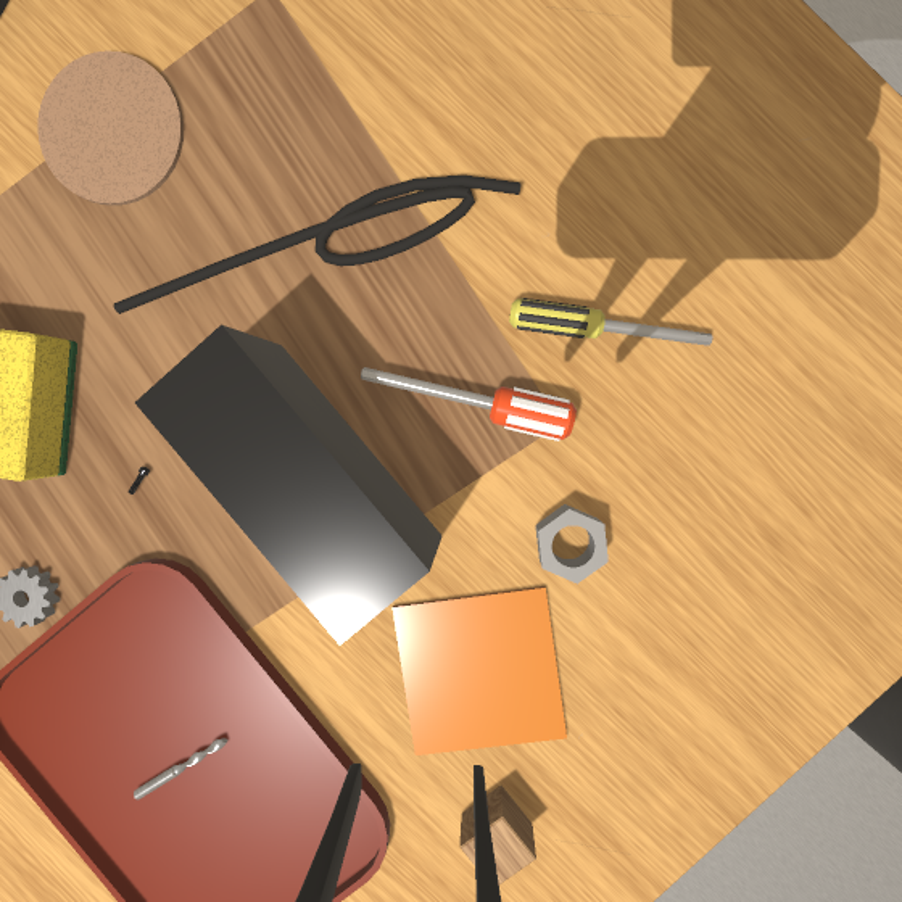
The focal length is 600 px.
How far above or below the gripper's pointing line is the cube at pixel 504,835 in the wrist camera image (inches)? down: 6.5 inches
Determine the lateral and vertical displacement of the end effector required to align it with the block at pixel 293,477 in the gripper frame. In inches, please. left: 2.8 inches; up: 2.0 inches
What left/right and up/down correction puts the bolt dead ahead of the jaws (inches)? left: 7.6 inches; up: 1.6 inches
